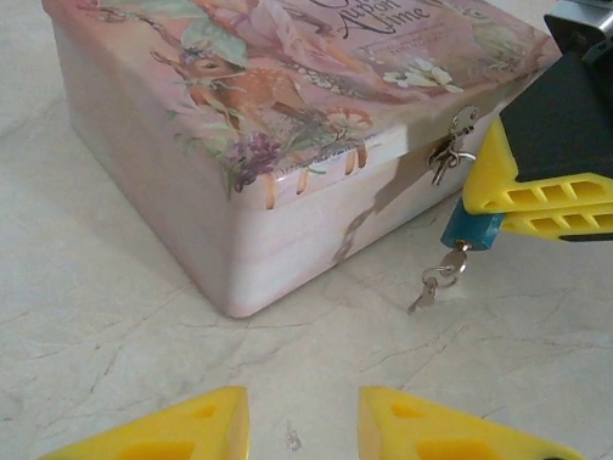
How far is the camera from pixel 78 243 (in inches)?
9.00

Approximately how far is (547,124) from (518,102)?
0.066 ft

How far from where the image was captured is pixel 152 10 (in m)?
0.219

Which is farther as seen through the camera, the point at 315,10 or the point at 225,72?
the point at 315,10

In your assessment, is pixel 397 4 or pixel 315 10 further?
pixel 397 4

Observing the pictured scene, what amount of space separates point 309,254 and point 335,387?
59 mm

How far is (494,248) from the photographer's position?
0.937 ft

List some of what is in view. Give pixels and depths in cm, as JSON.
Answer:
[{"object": "padlock", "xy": [467, 231], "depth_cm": 20.8}, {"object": "tin", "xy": [162, 170], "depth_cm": 19.8}]

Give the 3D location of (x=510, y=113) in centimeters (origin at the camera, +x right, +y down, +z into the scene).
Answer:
(8.3, -4.7, 19.4)

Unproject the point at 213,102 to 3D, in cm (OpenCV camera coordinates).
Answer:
(-3.5, -4.8, 18.1)

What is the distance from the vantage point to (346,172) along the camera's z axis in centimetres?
18.3

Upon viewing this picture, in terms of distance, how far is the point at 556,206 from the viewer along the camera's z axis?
0.610ft

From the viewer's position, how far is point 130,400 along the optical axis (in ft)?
0.610

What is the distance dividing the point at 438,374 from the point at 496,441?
0.161 metres

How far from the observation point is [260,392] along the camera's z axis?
0.199 meters

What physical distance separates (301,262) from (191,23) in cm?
12.0

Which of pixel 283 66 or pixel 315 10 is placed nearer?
pixel 283 66

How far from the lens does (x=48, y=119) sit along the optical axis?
0.921ft
